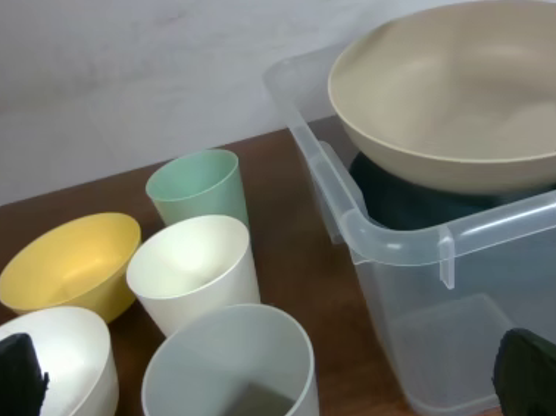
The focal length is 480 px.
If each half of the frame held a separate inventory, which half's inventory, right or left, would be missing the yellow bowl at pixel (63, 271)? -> right
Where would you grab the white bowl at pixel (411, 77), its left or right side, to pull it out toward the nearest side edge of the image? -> right
